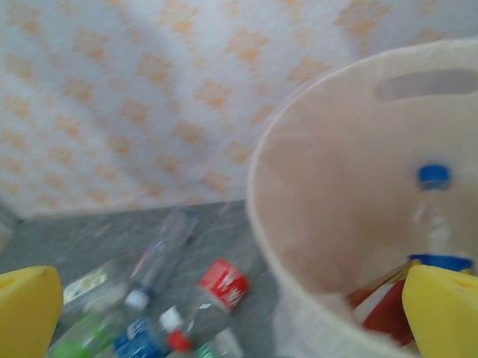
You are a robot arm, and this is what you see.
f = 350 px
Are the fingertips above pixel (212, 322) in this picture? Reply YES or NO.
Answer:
YES
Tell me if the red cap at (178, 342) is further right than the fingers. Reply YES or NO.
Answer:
NO
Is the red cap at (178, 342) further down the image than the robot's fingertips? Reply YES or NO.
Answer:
YES
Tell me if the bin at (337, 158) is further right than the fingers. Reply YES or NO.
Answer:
YES
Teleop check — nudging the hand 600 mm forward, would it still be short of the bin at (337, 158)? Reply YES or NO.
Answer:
NO
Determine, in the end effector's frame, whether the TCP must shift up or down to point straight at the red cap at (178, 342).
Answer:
down
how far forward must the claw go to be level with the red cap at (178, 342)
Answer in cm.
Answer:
22.8 cm
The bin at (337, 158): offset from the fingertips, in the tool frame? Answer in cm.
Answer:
11.0 cm right, 8.9 cm down, 24.7 cm forward
